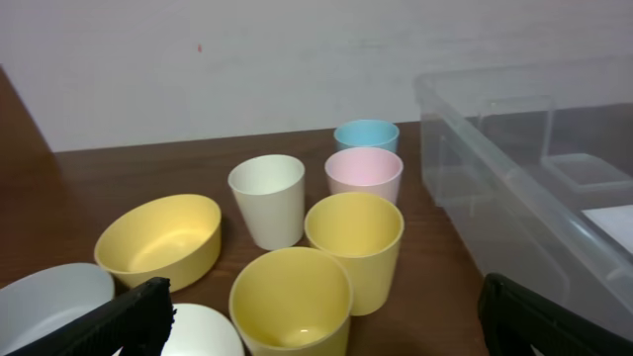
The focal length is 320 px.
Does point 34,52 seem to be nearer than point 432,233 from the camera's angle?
No

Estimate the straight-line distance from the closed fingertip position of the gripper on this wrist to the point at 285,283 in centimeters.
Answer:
15.2

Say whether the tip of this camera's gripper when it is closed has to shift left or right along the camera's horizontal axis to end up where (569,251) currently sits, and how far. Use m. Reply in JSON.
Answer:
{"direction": "right", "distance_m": 0.133}

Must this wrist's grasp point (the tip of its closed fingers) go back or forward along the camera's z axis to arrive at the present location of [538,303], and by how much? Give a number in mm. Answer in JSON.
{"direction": "back", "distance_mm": 22}

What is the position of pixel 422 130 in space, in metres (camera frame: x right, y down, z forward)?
(0.125, -0.059, 0.388)

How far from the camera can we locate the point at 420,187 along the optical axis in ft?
1.388

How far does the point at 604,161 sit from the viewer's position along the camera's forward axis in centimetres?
41.7

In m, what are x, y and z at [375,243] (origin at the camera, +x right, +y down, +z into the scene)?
(0.051, 0.059, 0.290)

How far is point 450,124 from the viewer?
0.943 ft

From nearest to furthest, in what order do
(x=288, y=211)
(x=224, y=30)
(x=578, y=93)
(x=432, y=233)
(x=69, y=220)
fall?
(x=288, y=211), (x=432, y=233), (x=578, y=93), (x=69, y=220), (x=224, y=30)

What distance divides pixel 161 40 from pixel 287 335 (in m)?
0.509

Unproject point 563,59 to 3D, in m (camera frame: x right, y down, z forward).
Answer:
(0.420, -0.205, 0.546)

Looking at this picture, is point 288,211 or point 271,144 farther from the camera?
point 271,144

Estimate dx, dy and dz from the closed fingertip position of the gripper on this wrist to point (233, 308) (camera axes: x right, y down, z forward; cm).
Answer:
(-5.1, 4.5, 10.0)

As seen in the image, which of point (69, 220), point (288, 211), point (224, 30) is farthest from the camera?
point (224, 30)

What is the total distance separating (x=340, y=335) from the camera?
0.610 feet

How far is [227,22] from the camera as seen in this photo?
516 millimetres

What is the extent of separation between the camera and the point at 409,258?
0.321 metres

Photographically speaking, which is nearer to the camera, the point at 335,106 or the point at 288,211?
the point at 288,211

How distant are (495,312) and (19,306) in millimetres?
371

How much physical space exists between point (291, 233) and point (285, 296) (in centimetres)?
10.0

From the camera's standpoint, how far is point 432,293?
28.4 centimetres

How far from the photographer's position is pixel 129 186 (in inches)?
19.61

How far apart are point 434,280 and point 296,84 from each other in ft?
1.332

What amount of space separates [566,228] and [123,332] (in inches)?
7.40

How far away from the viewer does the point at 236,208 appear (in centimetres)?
42.1

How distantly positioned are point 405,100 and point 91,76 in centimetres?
56.1
